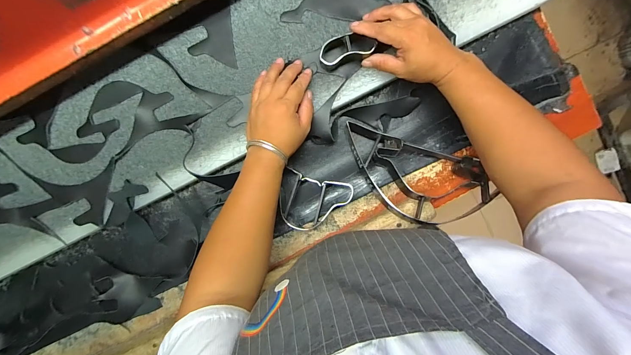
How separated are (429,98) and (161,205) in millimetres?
487

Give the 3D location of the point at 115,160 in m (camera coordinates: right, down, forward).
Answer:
(-0.310, -0.026, 0.433)

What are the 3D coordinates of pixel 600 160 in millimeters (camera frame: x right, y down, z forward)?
(1473, -87, 1440)

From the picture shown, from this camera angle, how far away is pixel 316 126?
1.418 ft

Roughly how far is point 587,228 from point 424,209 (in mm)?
198

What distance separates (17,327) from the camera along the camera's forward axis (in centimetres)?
47.1

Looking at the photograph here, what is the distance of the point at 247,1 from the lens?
41.7 cm

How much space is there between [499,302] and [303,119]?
307 mm

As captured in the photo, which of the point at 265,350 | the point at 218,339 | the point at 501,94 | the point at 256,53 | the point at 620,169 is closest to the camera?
the point at 265,350

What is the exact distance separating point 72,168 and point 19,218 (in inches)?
4.44

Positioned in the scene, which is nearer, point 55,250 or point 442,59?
point 442,59

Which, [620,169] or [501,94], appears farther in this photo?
[620,169]

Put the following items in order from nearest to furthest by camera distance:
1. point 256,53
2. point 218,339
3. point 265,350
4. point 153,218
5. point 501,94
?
point 265,350 < point 218,339 < point 501,94 < point 256,53 < point 153,218

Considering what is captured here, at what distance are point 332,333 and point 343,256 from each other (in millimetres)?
94

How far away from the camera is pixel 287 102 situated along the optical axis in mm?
375

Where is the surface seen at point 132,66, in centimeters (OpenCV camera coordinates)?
(-28.2, -17.1, 43.0)

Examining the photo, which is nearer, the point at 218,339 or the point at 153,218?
the point at 218,339

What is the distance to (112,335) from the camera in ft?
1.53

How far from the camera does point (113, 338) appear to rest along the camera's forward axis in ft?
1.53

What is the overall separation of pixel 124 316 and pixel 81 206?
0.19m

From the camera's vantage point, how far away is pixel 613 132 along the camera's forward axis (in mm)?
1442

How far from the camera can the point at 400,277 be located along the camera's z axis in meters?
0.24

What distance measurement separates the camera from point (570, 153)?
0.31m
